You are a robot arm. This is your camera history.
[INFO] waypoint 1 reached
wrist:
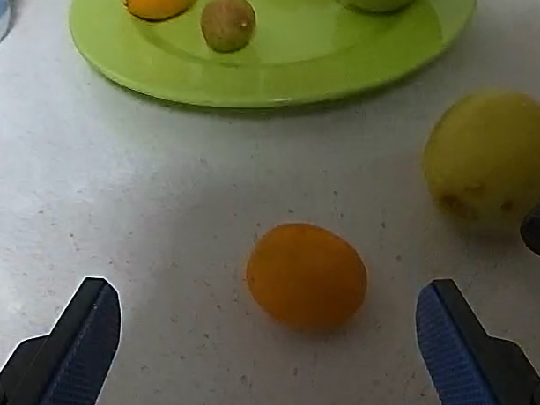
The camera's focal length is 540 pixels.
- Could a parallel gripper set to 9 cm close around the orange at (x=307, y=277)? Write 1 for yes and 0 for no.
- 1
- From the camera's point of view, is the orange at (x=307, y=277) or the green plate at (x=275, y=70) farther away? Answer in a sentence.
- That's the green plate.
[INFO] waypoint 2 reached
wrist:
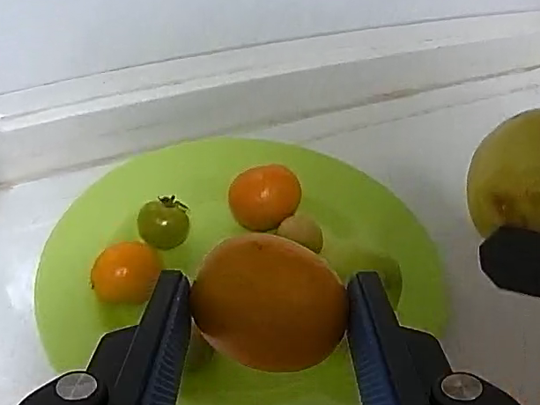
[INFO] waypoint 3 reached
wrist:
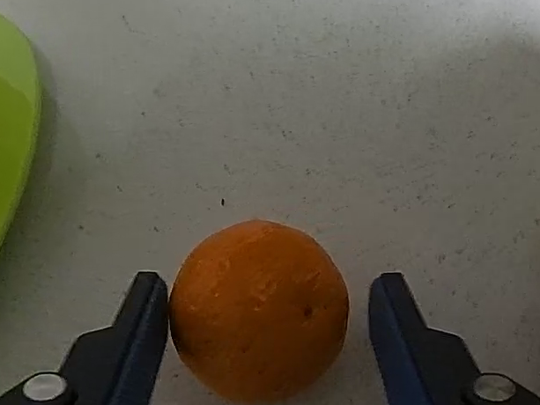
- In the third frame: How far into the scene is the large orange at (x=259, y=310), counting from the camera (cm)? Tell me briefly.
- Around 10.4 cm.
